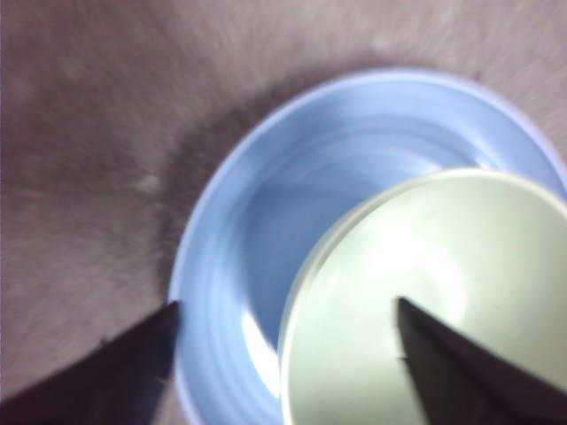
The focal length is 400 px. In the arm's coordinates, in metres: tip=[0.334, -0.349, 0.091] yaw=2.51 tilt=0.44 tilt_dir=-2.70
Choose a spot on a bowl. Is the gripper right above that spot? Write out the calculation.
Bowl: pixel (461, 266)
Going straight down, the gripper lands at: (287, 303)
Gap right in the image ≈ 0.094 m
Gap up in the image ≈ 0.005 m
Image right, in the arm's axes = (cos(yaw), sin(yaw)) = (cos(2.51), sin(2.51)) = (-0.807, 0.590)
Image up, in the arm's axes = (-sin(yaw), cos(yaw)) = (-0.590, -0.807)
Move = gap right × image right + gap up × image up = 0.094 × (-0.807, 0.590) + 0.005 × (-0.590, -0.807) = (-0.079, 0.051) m
Target = tip + move = (0.334, -0.349) + (-0.079, 0.051) = (0.255, -0.298) m
Distance to move = √((-0.079)² + 0.051²) = 0.094 m
Lined up (within 0.02 m)? 0.094 ≥ 0.02, so no
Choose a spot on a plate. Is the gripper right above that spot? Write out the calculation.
Plate: pixel (258, 204)
Going straight down, the gripper lands at: (287, 303)
Gap right in the image ≈ -0.005 m
Gap up in the image ≈ 0.035 m
Image right, in the arm's axes = (cos(yaw), sin(yaw)) = (cos(2.51), sin(2.51)) = (-0.807, 0.590)
Image up, in the arm's axes = (-sin(yaw), cos(yaw)) = (-0.590, -0.807)
Move = gap right × image right + gap up × image up = -0.005 × (-0.807, 0.590) + 0.035 × (-0.590, -0.807) = (-0.017, -0.031) m
Target = tip + move = (0.334, -0.349) + (-0.017, -0.031) = (0.317, -0.380) m
Distance to move = √((-0.017)² + (-0.031)²) = 0.035 m
Lined up (within 0.02 m)? 0.035 ≥ 0.02, so no
